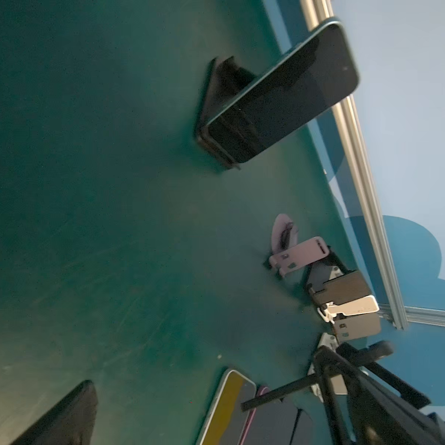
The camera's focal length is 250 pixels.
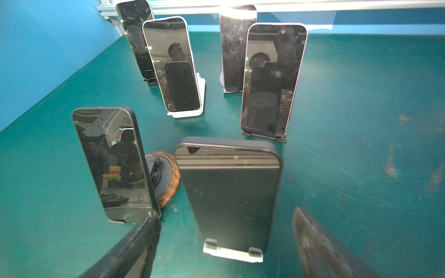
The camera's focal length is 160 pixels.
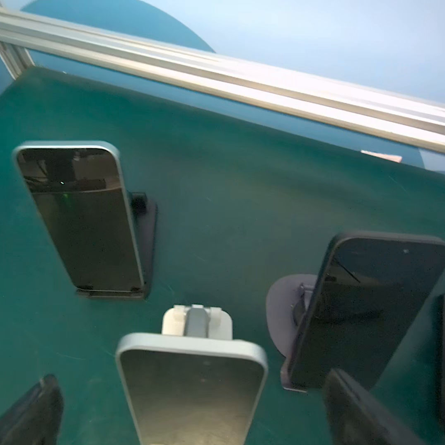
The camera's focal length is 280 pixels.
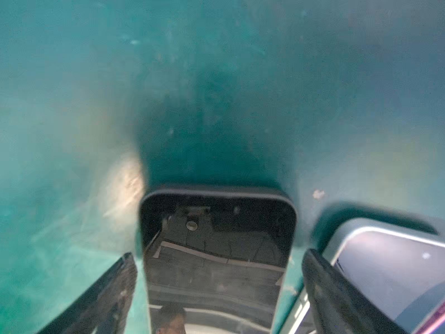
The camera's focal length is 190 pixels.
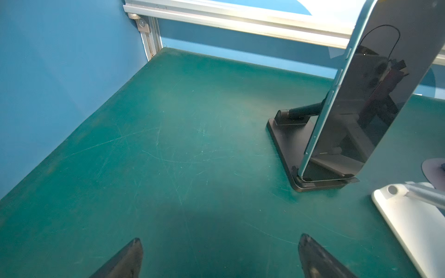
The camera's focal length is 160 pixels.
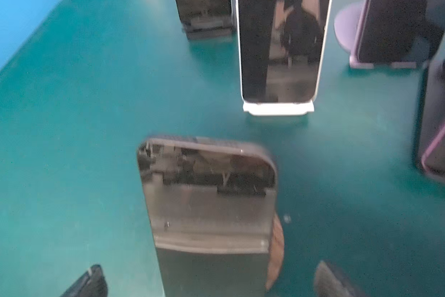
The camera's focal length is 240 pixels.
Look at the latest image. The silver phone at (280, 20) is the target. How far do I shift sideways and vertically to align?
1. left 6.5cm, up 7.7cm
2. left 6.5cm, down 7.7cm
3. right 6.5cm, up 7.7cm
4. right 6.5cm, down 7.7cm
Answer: 3.
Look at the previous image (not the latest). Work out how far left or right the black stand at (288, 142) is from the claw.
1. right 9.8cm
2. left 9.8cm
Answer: 1.
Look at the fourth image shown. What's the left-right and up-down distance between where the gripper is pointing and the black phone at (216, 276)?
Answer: Right 0.1cm, down 0.8cm.
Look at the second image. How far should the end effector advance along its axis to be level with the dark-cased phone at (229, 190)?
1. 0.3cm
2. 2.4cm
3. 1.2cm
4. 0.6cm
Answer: 2.
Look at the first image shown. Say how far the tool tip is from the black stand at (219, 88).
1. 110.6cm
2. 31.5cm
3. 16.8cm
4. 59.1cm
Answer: 2.
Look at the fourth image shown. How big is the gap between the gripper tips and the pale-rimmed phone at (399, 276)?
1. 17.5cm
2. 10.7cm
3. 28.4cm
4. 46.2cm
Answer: 2.
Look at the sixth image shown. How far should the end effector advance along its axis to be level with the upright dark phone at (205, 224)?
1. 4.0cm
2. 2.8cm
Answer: 1.
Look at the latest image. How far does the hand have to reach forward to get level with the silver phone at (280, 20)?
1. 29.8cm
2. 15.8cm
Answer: 2.
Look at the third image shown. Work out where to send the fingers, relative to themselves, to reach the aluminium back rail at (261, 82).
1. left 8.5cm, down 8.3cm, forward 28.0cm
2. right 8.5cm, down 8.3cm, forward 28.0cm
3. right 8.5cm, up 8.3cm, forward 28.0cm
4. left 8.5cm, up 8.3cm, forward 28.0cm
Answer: 3.
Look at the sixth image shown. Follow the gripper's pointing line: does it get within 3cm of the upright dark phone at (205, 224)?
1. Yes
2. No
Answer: 1.
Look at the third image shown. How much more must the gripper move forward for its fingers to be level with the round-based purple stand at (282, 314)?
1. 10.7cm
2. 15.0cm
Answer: 2.
